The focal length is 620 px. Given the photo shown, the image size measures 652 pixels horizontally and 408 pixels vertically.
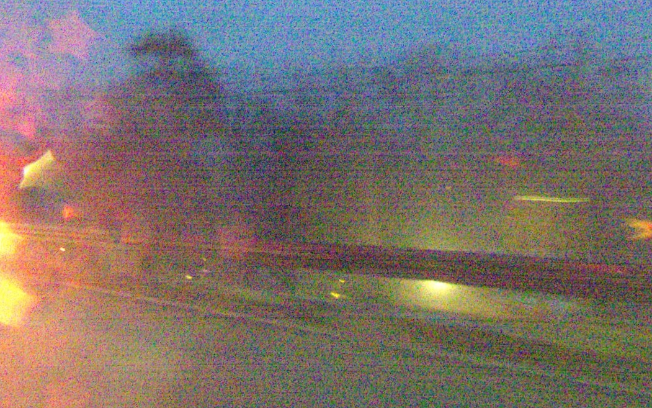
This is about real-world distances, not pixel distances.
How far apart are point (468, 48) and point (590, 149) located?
12210 mm

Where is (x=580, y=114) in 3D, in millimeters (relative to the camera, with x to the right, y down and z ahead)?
(19152, -6645, 49050)

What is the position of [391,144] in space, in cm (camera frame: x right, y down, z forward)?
(523, -474, 5144)

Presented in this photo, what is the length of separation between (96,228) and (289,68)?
47.8m

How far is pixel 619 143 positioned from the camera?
155 ft

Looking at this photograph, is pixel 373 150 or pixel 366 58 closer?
pixel 373 150

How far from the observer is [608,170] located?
45667 mm

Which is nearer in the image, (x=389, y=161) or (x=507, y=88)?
(x=389, y=161)

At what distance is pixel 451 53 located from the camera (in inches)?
2079

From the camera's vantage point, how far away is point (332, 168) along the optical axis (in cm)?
4985

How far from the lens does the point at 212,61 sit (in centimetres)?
3454

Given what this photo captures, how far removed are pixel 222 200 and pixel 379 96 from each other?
1243 inches

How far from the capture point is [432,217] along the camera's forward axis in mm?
53530

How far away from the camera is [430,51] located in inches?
1986

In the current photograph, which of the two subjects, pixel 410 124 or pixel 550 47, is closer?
pixel 550 47

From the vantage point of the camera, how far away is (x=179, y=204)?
33670 millimetres

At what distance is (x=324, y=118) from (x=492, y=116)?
15014mm

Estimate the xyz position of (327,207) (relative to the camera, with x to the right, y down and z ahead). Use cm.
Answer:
(0, 28, 4672)

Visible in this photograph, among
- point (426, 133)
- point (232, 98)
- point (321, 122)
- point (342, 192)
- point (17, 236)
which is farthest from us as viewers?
point (321, 122)

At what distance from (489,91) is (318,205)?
1683 cm

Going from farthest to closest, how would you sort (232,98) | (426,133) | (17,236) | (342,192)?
(426,133) → (342,192) → (232,98) → (17,236)

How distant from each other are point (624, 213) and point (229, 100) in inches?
1134

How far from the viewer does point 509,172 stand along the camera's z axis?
4653 cm
